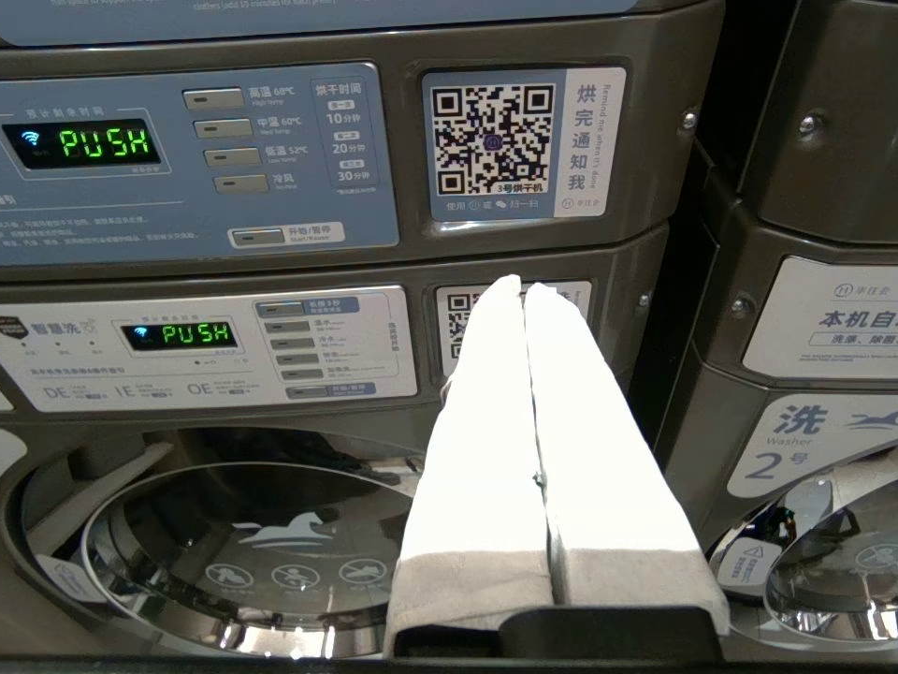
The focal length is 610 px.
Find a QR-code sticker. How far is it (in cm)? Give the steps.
Pixel: (492, 120)
Edge pixels: (435, 140), (552, 138)
Size in pixels = sqrt((552 - 435)^2 + (140 - 138)^2) = 117 px
Actual size ≈ 6.1 cm
Distance = focal length * actual size / size in pixels = 610 * 6.1 / 117 = 31.8 cm
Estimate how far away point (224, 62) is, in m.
0.274
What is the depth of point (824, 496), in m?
0.572
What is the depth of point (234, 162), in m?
0.306
